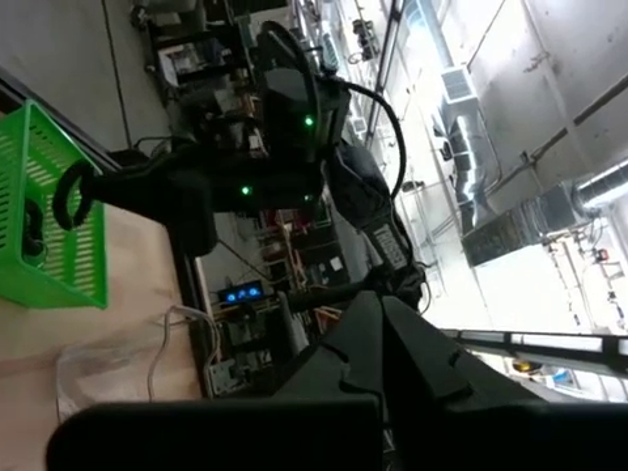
### If you stretched a string from pixel (525, 46) straight to pixel (575, 68), how long would it be? (Unit: m) Format: JSON
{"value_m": 0.53}

### If you stretched a string from pixel (215, 157) straight to pixel (276, 267), how long would it be? (Unit: m) Format: JSON
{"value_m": 3.81}

### If you stretched a string from pixel (577, 314) straight to pixel (203, 37), how long would it be? (Unit: m) Format: JSON
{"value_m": 3.62}

### Order pixel (203, 37) and pixel (577, 314) by distance to the camera: which is closest? Format: JSON
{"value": "pixel (577, 314)"}

### which is deeper pixel (276, 267) or pixel (575, 68)
Format: JSON
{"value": "pixel (276, 267)"}

### From the camera's point of view, which is nearer: pixel (543, 37) or pixel (215, 157)? Format: JSON
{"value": "pixel (215, 157)"}

